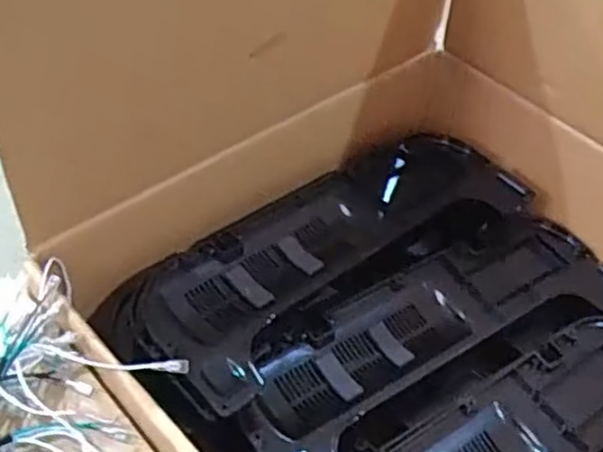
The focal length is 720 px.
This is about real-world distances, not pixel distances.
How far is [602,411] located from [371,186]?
1.147ft

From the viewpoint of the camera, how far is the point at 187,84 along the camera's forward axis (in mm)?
657

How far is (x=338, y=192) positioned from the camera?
0.84 m

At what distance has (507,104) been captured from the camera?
876 mm

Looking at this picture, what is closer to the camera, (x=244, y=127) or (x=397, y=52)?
(x=244, y=127)

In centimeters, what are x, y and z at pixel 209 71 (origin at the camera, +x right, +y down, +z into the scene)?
(-8.5, -14.4, 67.2)

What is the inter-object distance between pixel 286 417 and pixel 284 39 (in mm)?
370

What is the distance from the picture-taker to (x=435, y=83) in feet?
2.92

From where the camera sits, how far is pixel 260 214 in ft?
2.66

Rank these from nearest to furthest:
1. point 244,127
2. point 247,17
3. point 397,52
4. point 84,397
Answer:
point 84,397
point 247,17
point 244,127
point 397,52

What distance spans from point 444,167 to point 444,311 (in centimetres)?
18.6

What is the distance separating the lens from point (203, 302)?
27.93 inches

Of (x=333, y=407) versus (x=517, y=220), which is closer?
(x=333, y=407)

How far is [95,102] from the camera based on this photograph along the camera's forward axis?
59.0cm

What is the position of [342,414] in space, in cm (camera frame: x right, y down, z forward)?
(3.9, 17.8, 67.7)

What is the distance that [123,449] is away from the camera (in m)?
0.56

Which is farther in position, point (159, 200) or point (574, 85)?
point (574, 85)

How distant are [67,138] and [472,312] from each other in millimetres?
455

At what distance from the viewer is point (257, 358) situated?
0.70m

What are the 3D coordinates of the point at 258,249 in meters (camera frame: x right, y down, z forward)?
(-0.045, 0.025, 0.756)

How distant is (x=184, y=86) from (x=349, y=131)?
0.935 ft

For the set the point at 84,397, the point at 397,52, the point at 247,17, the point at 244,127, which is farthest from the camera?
the point at 397,52

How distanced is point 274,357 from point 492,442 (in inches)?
9.05
